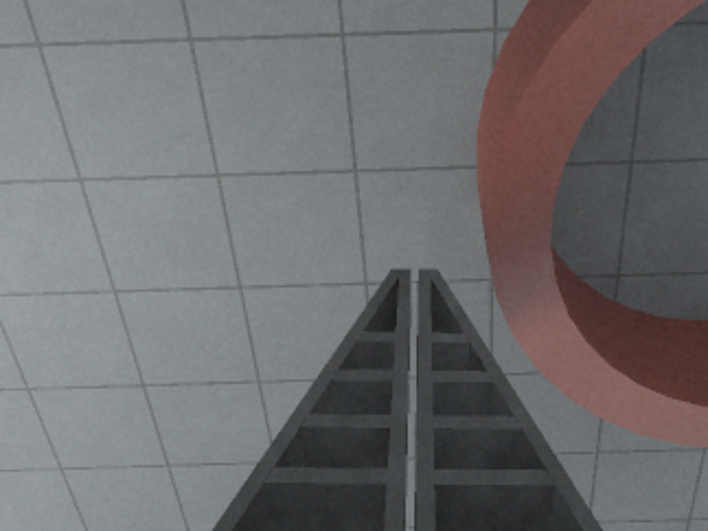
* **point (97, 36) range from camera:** 11.2 centimetres
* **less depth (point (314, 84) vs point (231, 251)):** point (314, 84)
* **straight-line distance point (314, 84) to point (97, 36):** 3.5 centimetres
